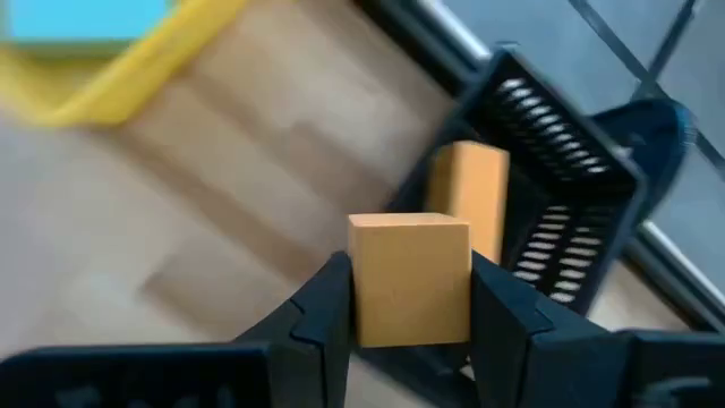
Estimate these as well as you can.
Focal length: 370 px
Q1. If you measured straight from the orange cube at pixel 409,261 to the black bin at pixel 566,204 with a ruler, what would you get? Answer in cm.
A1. 17.3 cm

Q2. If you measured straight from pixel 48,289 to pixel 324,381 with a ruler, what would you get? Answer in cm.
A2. 15.2 cm

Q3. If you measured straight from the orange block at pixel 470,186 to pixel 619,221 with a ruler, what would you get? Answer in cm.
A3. 7.9 cm

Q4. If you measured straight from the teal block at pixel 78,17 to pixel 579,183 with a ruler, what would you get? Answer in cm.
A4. 25.6 cm

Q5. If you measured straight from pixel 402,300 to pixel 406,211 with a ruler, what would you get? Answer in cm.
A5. 11.9 cm

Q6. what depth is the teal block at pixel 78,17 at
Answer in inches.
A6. 5.8 in

